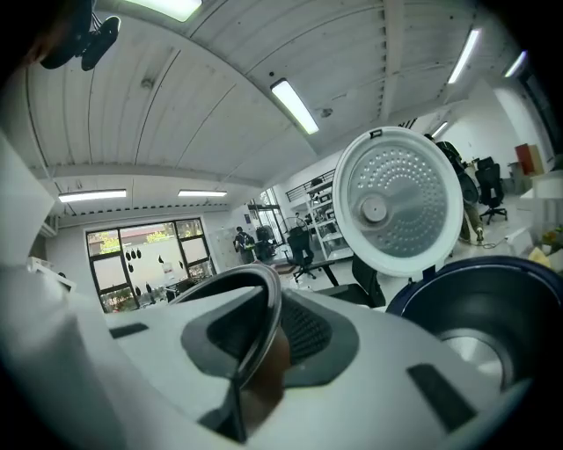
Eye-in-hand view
(1) What is the depth value of the spot at pixel (393, 224)?
Solution: Somewhere near 0.6 feet.
(2) For this image, is the spot at pixel (326, 134) less than 16 feet away from the camera?
Solution: yes
(3) Of the spot at pixel (234, 117) and the spot at pixel (193, 201), which one is farther from the camera?
Solution: My answer is the spot at pixel (193, 201).
(4) the depth at the spot at pixel (267, 232)?
Solution: About 16.2 feet from the camera.
(5) Note to self: check how much farther the spot at pixel (180, 170) is from the camera than the spot at pixel (198, 132).
Solution: It's 1.9 feet farther away.
(6) Please compute the straight-line distance between the spot at pixel (326, 134) and the spot at pixel (193, 201).
Solution: Close to 13.4 feet.
